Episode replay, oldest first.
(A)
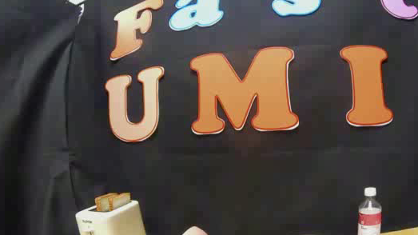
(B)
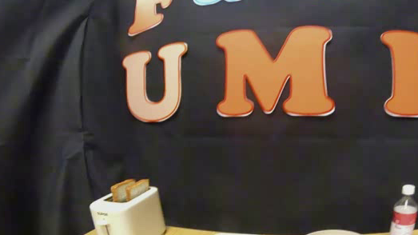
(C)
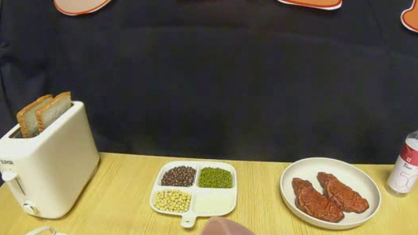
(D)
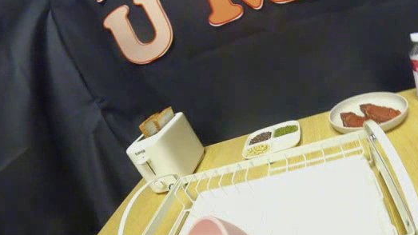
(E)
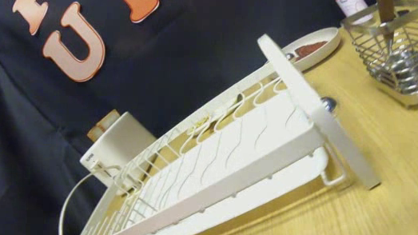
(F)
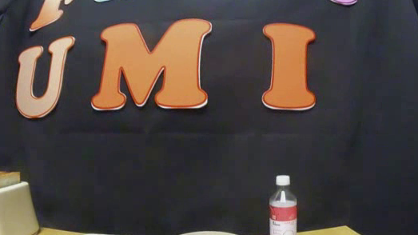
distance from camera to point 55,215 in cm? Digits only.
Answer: 70
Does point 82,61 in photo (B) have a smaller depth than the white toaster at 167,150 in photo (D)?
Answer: No.
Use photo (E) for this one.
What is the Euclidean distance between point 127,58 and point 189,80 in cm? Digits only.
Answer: 24
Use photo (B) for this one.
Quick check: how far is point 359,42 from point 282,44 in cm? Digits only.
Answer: 23
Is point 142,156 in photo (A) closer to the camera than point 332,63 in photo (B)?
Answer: No.
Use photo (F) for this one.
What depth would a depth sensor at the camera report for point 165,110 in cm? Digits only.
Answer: 71
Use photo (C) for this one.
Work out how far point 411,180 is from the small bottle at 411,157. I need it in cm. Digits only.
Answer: 6
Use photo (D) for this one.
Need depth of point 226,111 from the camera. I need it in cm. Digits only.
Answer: 91
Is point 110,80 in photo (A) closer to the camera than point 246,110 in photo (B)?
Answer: No.
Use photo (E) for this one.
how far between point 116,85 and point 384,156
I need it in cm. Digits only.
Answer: 90
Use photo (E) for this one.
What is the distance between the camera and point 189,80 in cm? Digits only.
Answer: 84
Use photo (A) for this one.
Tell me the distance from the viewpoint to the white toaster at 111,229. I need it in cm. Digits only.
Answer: 58
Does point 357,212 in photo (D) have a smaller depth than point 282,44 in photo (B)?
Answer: Yes.
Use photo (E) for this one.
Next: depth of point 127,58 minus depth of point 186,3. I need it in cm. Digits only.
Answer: 13
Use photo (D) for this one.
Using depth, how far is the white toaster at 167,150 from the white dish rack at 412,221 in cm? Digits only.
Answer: 54
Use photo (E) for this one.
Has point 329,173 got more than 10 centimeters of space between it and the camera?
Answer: Yes.
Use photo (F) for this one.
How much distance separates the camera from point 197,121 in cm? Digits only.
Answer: 70
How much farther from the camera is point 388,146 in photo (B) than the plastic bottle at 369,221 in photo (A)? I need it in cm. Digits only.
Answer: 12
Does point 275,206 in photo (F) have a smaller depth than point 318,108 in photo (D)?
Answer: Yes.
